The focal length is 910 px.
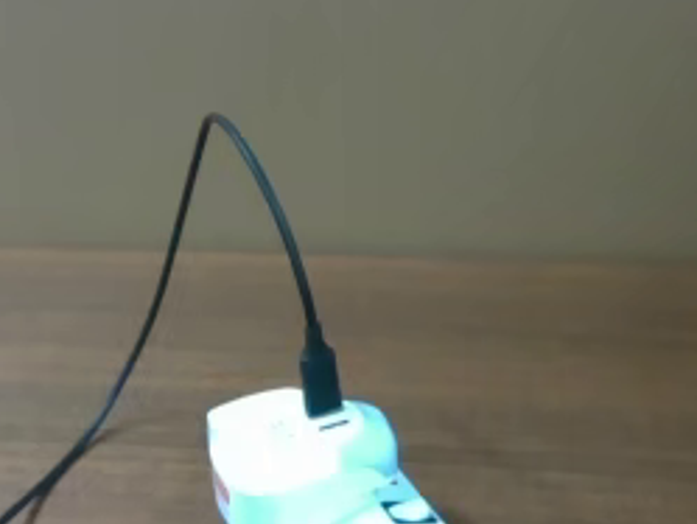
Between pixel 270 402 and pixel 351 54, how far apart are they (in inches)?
11.59

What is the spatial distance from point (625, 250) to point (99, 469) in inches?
15.05

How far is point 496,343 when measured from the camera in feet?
1.712

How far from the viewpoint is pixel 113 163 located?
64.4 centimetres

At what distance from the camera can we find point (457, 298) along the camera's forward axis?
1.894 feet

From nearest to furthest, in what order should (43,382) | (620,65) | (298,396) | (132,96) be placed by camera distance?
1. (298,396)
2. (43,382)
3. (620,65)
4. (132,96)

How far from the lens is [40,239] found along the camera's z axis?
677 millimetres

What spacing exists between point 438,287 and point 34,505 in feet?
0.934

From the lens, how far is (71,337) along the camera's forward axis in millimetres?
547

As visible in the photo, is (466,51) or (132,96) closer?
(466,51)

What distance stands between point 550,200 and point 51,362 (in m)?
0.334

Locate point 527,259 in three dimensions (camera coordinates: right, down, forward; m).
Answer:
(0.127, -0.002, 0.636)

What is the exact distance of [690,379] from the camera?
18.85 inches

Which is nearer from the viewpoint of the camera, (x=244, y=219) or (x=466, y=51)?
(x=466, y=51)

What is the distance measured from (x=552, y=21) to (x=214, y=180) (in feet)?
0.826

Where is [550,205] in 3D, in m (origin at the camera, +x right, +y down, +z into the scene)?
(0.139, -0.038, 0.618)

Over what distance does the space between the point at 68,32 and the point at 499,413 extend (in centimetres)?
37.5

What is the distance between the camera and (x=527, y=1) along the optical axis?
0.561 metres

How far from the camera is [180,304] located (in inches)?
22.90

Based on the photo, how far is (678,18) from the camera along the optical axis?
55.3 cm

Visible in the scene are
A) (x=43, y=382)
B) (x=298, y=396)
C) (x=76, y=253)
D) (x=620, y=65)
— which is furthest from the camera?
(x=76, y=253)

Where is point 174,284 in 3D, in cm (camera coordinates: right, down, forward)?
(-11.3, 1.5, 60.8)
